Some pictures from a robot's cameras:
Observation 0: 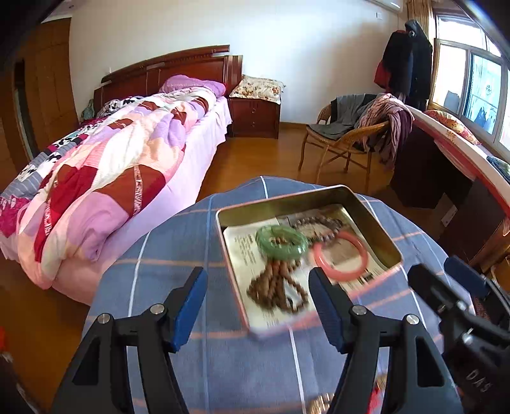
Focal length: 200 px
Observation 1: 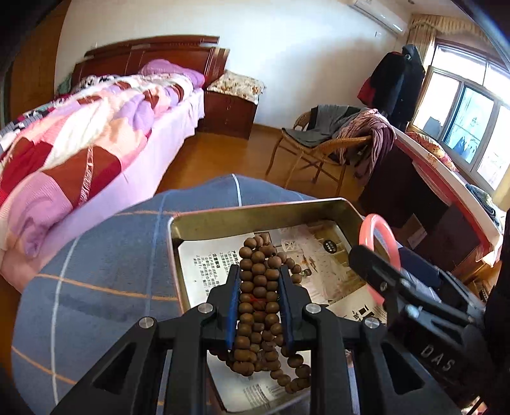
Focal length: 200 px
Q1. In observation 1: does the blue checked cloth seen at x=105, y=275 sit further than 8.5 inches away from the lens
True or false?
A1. False

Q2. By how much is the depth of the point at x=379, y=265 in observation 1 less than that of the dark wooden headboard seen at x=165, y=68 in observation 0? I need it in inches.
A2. 56.1 inches

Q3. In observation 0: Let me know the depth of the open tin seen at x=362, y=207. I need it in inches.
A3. 9.8 inches

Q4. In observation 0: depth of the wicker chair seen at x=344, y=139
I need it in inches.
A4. 36.8 inches

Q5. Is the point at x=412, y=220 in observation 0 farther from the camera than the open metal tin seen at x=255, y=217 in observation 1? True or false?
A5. True

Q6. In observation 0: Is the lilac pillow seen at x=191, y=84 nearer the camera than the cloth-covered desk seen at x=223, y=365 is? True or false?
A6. False

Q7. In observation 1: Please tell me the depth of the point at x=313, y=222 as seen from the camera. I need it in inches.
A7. 9.2 inches

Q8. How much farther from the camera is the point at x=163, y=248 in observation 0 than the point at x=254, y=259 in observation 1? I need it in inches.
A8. 4.8 inches

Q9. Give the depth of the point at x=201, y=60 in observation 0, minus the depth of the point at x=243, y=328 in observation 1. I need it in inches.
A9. 56.0 inches

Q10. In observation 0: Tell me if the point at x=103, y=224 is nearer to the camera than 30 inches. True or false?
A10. True

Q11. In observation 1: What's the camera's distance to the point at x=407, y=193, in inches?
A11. 46.0 inches

